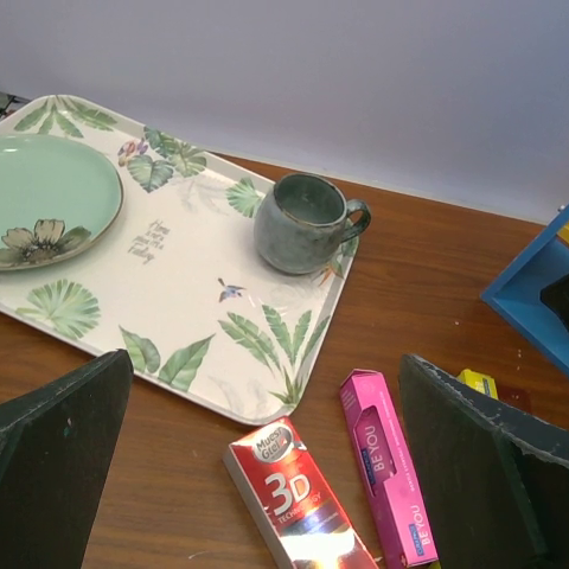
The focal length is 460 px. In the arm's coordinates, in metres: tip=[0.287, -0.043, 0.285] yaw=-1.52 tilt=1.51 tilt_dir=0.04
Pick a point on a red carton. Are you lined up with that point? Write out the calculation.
Red carton: pixel (300, 518)
Where the gripper would land, going straight down: (196, 532)
Gap right in the picture ≈ 0.073 m
Gap up in the picture ≈ 0.005 m
Picture right, in the arm's axes = (cos(yaw), sin(yaw)) = (cos(-1.52), sin(-1.52)) = (0.051, -0.999)
Picture up, in the arm's axes = (-sin(yaw), cos(yaw)) = (0.999, 0.051)
Move = gap right × picture right + gap up × picture up = 0.073 × (0.051, -0.999) + 0.005 × (0.999, 0.051) = (0.009, -0.073) m
Target = tip + move = (0.287, -0.043) + (0.009, -0.073) = (0.296, -0.116) m
Distance to move = √(0.009² + (-0.073)²) = 0.074 m
Lined up (within 0.02 m)? 0.074 ≥ 0.02, so no
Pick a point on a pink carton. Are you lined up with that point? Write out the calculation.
Pink carton: pixel (390, 479)
Where the gripper would land, going straight down: (196, 532)
Gap right in the picture ≈ 0.151 m
Gap up in the picture ≈ 0.038 m
Picture right, in the arm's axes = (cos(yaw), sin(yaw)) = (cos(-1.52), sin(-1.52)) = (0.051, -0.999)
Picture up, in the arm's axes = (-sin(yaw), cos(yaw)) = (0.999, 0.051)
Move = gap right × picture right + gap up × picture up = 0.151 × (0.051, -0.999) + 0.038 × (0.999, 0.051) = (0.046, -0.149) m
Target = tip + move = (0.287, -0.043) + (0.046, -0.149) = (0.333, -0.192) m
Distance to move = √(0.046² + (-0.149)²) = 0.156 m
Lined up (within 0.02 m)? 0.156 ≥ 0.02, so no
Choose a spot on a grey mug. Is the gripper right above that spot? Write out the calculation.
Grey mug: pixel (311, 234)
Where the gripper would land, going straight down: (196, 532)
Gap right in the picture ≈ 0.076 m
Gap up in the picture ≈ 0.253 m
Picture right, in the arm's axes = (cos(yaw), sin(yaw)) = (cos(-1.52), sin(-1.52)) = (0.051, -0.999)
Picture up, in the arm's axes = (-sin(yaw), cos(yaw)) = (0.999, 0.051)
Move = gap right × picture right + gap up × picture up = 0.076 × (0.051, -0.999) + 0.253 × (0.999, 0.051) = (0.257, -0.063) m
Target = tip + move = (0.287, -0.043) + (0.257, -0.063) = (0.544, -0.106) m
Distance to move = √(0.257² + (-0.063)²) = 0.265 m
Lined up (within 0.02 m)? 0.265 ≥ 0.02, so no
